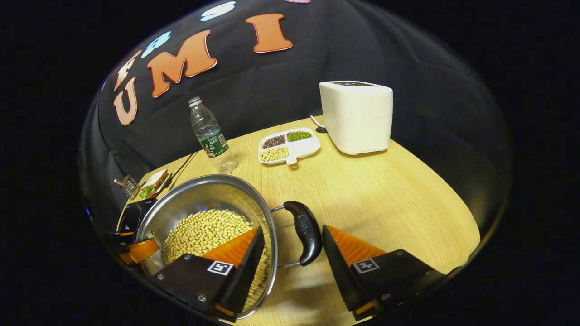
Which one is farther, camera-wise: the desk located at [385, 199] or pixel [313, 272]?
the desk located at [385, 199]
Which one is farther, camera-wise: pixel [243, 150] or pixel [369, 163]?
pixel [243, 150]
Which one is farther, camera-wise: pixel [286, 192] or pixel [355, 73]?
pixel [355, 73]
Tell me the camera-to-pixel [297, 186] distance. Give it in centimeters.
24.8 centimetres
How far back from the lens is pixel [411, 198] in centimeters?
16.2 centimetres
